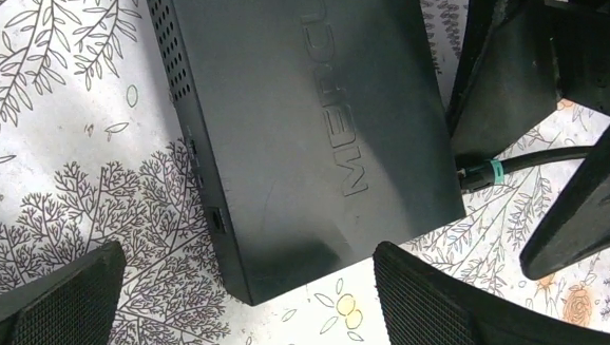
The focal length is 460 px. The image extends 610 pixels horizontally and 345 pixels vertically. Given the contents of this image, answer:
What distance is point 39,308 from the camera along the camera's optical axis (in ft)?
0.281

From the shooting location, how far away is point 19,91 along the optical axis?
0.133 meters

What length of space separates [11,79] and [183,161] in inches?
2.37

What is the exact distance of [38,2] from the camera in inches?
5.40

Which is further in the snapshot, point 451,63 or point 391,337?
point 451,63

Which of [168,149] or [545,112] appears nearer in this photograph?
[168,149]

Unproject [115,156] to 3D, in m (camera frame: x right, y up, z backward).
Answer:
(-0.064, 0.005, -0.147)

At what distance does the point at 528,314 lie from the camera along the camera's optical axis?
0.295 feet

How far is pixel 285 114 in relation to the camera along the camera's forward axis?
15.3 centimetres

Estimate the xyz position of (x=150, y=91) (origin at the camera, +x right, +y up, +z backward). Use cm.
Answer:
(-5.4, 2.8, -15.5)

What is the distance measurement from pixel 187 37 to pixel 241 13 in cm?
2.1

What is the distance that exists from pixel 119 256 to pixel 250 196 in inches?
1.82

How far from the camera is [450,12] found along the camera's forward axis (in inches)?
9.25

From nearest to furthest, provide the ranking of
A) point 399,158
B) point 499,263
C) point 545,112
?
point 399,158 → point 545,112 → point 499,263

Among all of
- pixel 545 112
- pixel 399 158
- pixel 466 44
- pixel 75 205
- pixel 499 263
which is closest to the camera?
pixel 75 205

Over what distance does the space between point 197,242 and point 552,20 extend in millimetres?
171

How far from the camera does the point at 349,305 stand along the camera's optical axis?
19.5 centimetres

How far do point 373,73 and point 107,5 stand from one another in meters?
0.097

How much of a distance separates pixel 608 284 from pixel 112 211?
0.300 m

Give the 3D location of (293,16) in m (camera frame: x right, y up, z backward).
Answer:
(-0.004, 0.053, -0.157)

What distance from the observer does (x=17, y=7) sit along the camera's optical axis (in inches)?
5.27

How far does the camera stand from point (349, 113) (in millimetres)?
167

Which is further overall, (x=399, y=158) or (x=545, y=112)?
(x=545, y=112)
